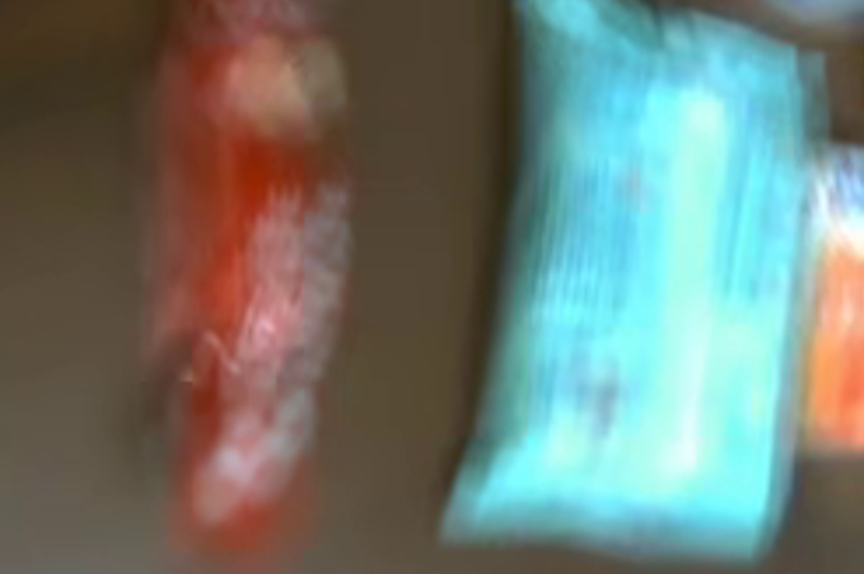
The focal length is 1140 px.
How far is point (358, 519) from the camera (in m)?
0.27
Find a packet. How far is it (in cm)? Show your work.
Location: (631, 453)
Endpoints: (609, 552), (685, 15)
Span in pixels = sqrt((685 - 609)^2 + (552 - 15)^2) = 542 px
Real span ≈ 14.4 cm
Depth = focal length * real span / span in pixels = 1140 * 14.4 / 542 = 30.3 cm
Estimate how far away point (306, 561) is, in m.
0.26
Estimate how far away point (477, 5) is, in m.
0.31
